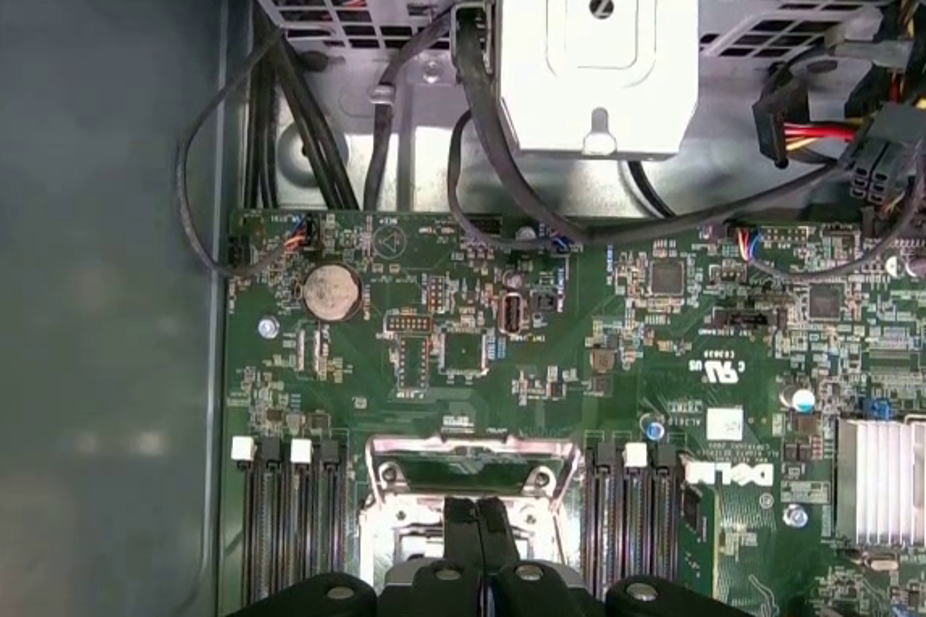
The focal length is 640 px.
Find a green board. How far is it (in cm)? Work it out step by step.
Position in the image: (665, 333)
Edges: (225, 401), (835, 432)
Size in pixels = √((835 - 225)² + (432 - 401)²) = 611 px
Actual size ≈ 22.5 cm
Distance from the camera = focal length · actual size / size in pixels = 640 · 22.5 / 611 = 23.6 cm
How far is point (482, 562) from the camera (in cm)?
11.5
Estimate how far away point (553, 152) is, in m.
0.156
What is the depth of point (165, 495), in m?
0.197
